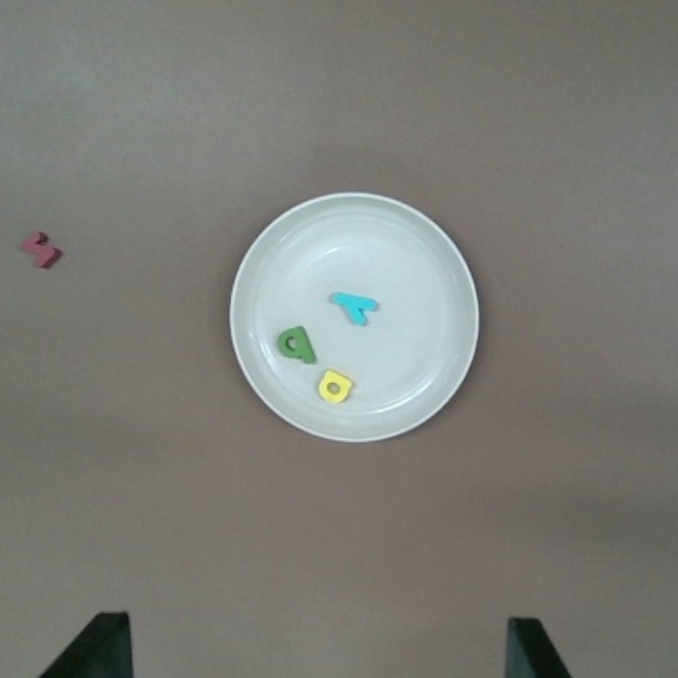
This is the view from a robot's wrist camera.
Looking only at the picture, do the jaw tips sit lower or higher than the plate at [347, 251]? The jaw tips are lower in the picture.
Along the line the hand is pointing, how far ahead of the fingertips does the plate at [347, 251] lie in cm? Approximately 36.8 cm.
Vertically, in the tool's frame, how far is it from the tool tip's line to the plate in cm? Moving 13.6 cm up aligns it.
